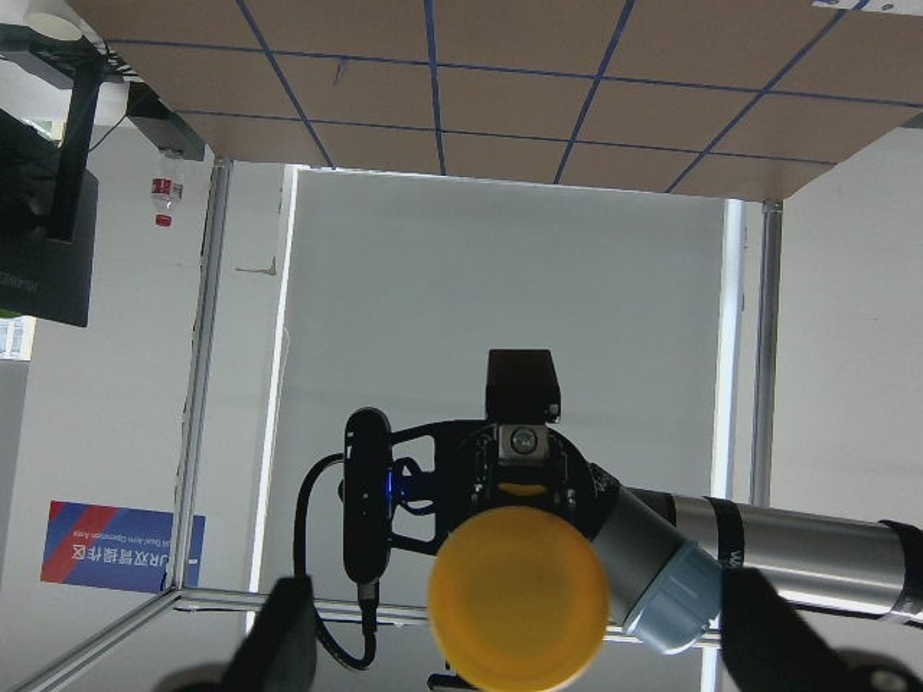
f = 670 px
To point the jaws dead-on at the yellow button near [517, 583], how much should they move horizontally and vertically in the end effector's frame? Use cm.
Right 0.9 centimeters and down 5.0 centimeters.

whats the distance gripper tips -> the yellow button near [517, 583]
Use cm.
About 11.7 centimeters.

